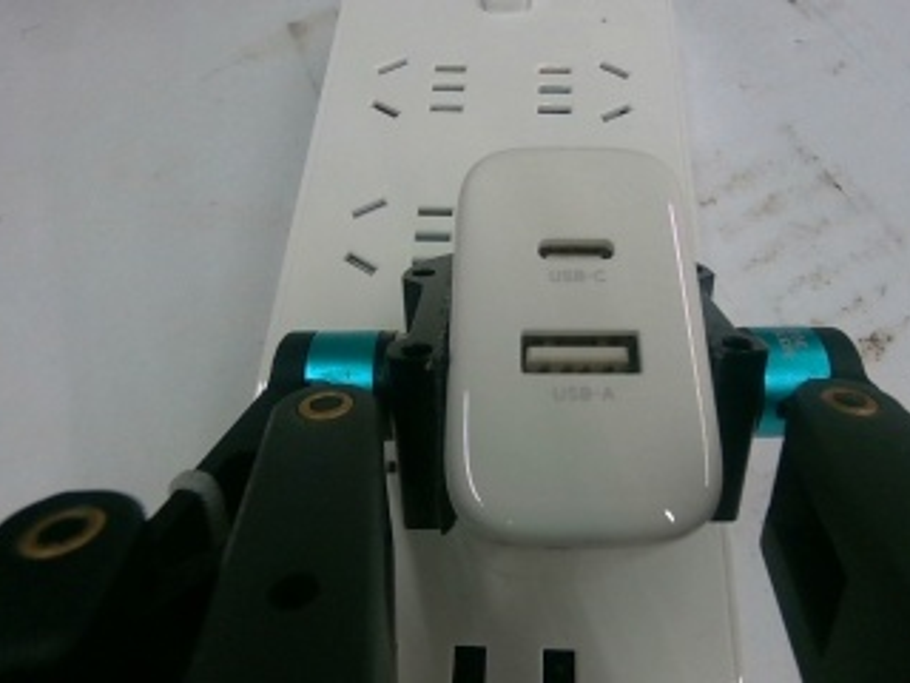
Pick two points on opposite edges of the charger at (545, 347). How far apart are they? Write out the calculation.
True size: about 3.4 cm
Opposite edges: (450, 347), (703, 347)
Apparent size = 703 - 450 = 253 px
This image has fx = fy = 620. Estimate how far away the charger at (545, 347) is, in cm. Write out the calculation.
Distance from the camera = focal length * true size / apparent size = 620 * 3.4 / 253 = 8.3 cm
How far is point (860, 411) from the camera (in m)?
0.073
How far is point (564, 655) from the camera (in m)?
0.096
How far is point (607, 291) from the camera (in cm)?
8.6
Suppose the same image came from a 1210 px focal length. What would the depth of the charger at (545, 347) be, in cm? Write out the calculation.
Distance from the camera = focal length * true size / apparent size = 1210 * 3.4 / 253 = 16.3 cm
